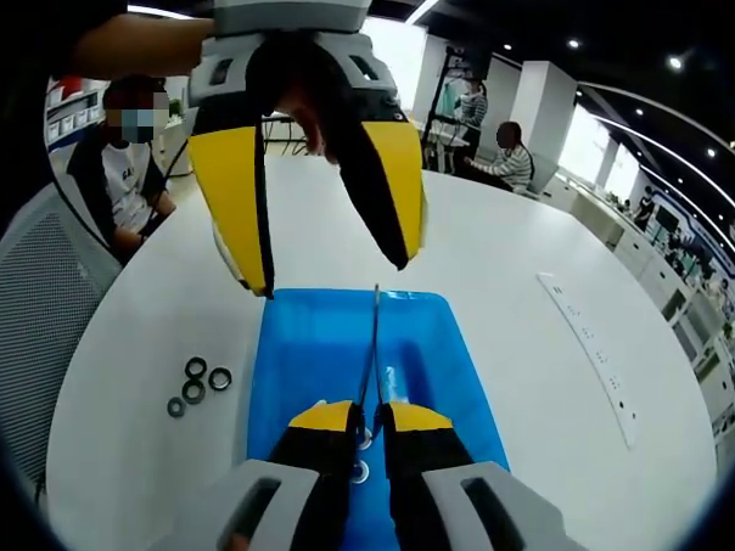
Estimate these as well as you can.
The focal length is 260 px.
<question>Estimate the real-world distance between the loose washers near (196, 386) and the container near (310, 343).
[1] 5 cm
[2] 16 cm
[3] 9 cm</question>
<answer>3</answer>
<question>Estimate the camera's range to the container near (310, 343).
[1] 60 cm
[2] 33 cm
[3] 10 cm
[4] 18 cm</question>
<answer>4</answer>
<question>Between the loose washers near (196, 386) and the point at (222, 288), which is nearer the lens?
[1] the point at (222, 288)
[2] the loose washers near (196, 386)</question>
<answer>2</answer>
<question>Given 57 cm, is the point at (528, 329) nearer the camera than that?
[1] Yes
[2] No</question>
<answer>1</answer>
